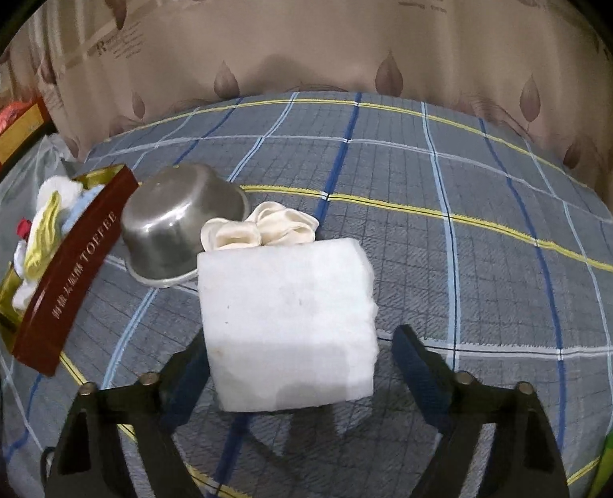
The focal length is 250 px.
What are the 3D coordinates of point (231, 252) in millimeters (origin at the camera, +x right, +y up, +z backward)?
(-32, -1, -102)

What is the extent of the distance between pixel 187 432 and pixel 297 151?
268mm

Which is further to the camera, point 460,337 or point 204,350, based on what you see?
point 460,337

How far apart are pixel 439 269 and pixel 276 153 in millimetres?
203

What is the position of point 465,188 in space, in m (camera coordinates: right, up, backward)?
(0.157, 0.062, -0.202)

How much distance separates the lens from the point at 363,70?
313 millimetres

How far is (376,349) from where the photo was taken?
0.283ft

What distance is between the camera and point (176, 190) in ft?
0.535

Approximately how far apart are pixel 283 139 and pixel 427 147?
0.573 feet

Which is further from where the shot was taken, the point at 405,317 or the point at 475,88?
the point at 475,88

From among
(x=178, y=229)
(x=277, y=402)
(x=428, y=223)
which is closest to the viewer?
(x=277, y=402)

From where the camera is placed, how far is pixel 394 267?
0.155m

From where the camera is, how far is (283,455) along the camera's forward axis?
8.8 centimetres

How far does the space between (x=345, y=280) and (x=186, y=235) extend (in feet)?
0.381

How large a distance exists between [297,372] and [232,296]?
0.129 ft

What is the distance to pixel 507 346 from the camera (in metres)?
0.107

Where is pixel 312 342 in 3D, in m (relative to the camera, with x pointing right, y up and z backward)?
(0.002, -0.035, -0.087)

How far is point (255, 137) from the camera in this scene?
0.290 meters

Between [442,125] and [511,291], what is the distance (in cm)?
26.7

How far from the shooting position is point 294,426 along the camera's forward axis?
9.8 centimetres

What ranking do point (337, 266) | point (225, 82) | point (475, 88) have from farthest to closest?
point (225, 82)
point (475, 88)
point (337, 266)

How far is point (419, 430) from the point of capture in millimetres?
89

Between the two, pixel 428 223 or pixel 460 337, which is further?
pixel 428 223
